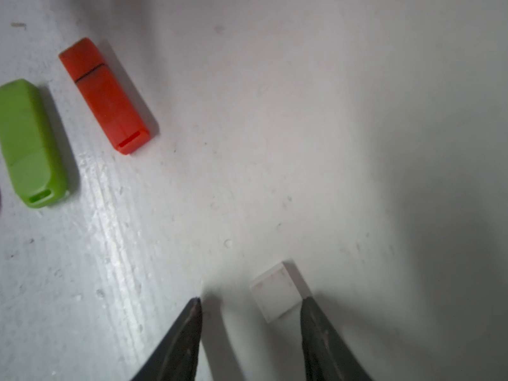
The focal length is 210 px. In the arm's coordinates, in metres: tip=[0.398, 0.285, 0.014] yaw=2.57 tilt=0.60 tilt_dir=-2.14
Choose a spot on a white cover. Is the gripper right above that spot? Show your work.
White cover: pixel (277, 290)
Spot straight below the gripper: (252, 309)
Gap right in the picture ≈ 0.011 m
Gap up in the picture ≈ 0.008 m
Picture right, in the arm's axes = (cos(yaw), sin(yaw)) = (cos(2.57), sin(2.57)) = (-0.841, 0.541)
Picture up, in the arm's axes = (-sin(yaw), cos(yaw)) = (-0.541, -0.841)
Move = gap right × picture right + gap up × picture up = 0.011 × (-0.841, 0.541) + 0.008 × (-0.541, -0.841) = (-0.014, -0.001) m
New position = tip + move = (0.398, 0.285) + (-0.014, -0.001) = (0.384, 0.284) m
Distance to move = √((-0.014)² + (-0.001)²) = 0.014 m
Lined up (within 0.02 m)? 0.014 < 0.02, so yes
